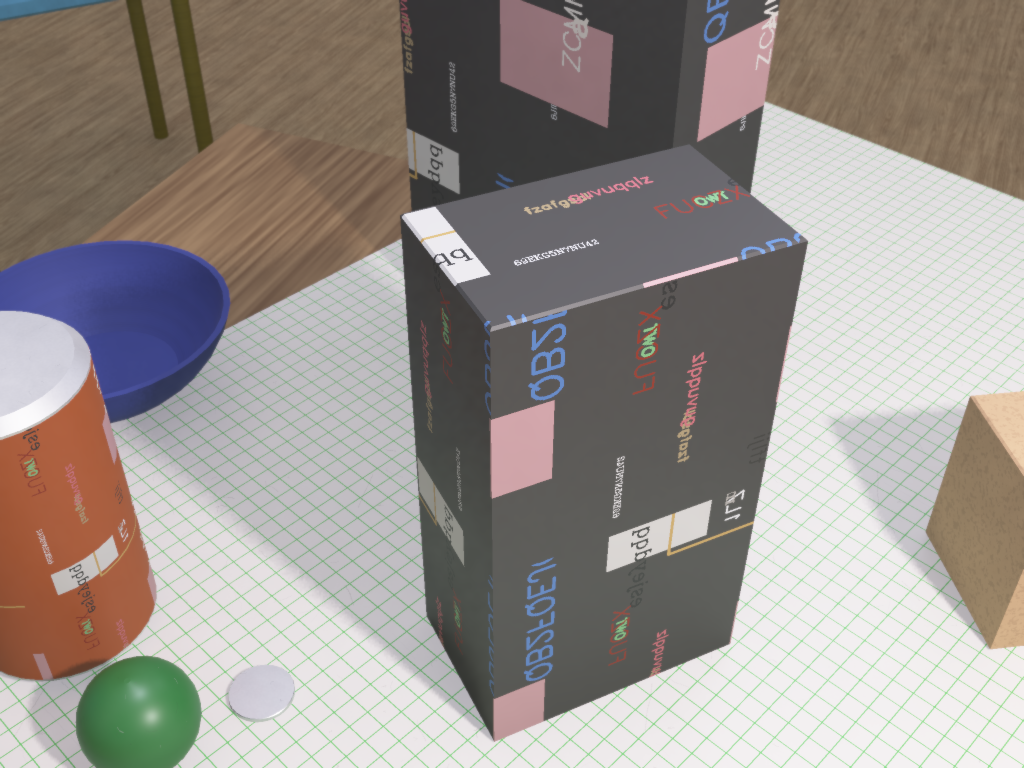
For the bowl located at (128, 314) versus the box located at (592, 422), the deeper object is the bowl.
Along the camera's viewing axis, pixel (671, 616) is 40.9 cm out.
Of pixel (703, 320) and pixel (156, 345), the more distant from the viewpoint is pixel (156, 345).
The ball located at (138, 715) is at a depth of 37.3 cm.
Pixel (533, 294) and the coin located at (261, 693) differ in depth, and the closer of them is pixel (533, 294).
